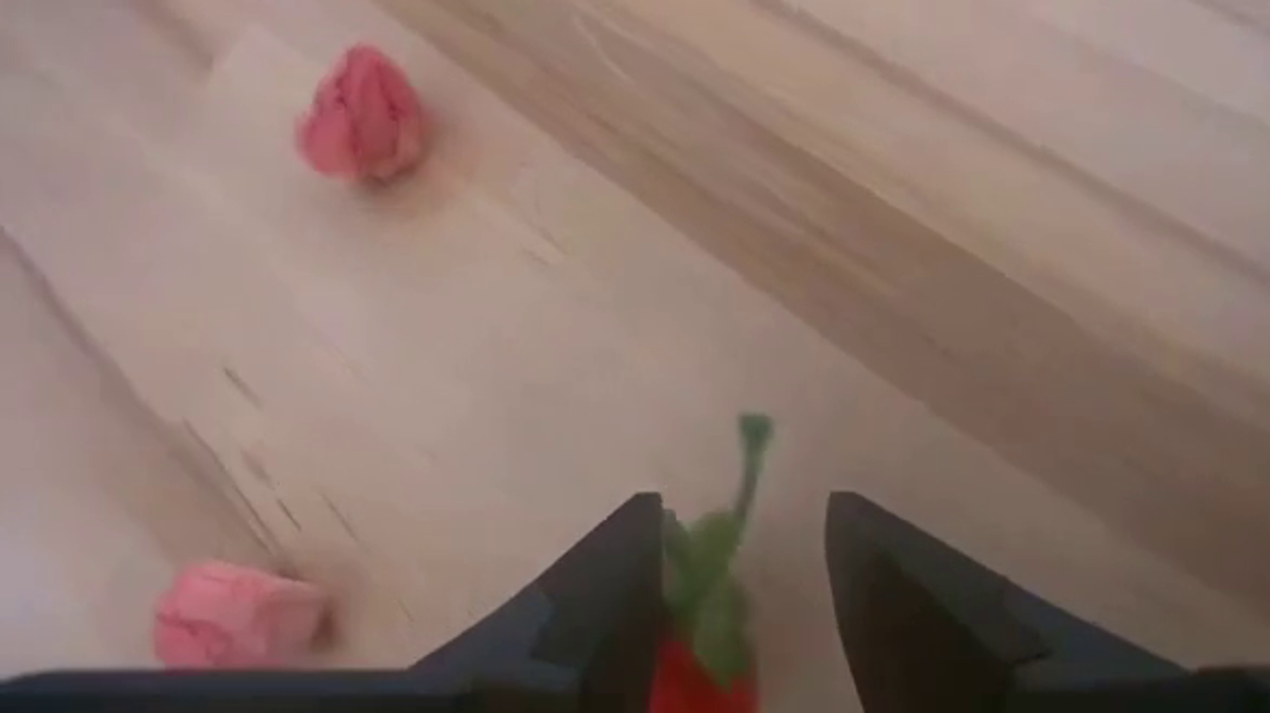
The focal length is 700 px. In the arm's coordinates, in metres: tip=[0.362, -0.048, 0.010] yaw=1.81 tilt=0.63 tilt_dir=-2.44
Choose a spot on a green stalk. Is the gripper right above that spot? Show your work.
Green stalk: at (711, 581)
Going straight down, the gripper lands at: (781, 513)
Gap right in the picture ≈ -0.013 m
Gap up in the picture ≈ -0.012 m
Picture right, in the arm's axes = (cos(yaw), sin(yaw)) = (cos(1.81), sin(1.81)) = (-0.237, 0.972)
Picture up, in the arm's axes = (-sin(yaw), cos(yaw)) = (-0.972, -0.237)
Move = gap right · picture right + gap up · picture up = -0.013 · (-0.237, 0.972) + (-0.012) · (-0.972, -0.237) = (0.015, -0.010) m
Goal = tip + move = (0.362, -0.048) + (0.015, -0.010) = (0.377, -0.058) m
Distance to move = √(0.015² + (-0.010)²) = 0.018 m
Lined up (within 0.02 m)? 0.018 < 0.02, so yes
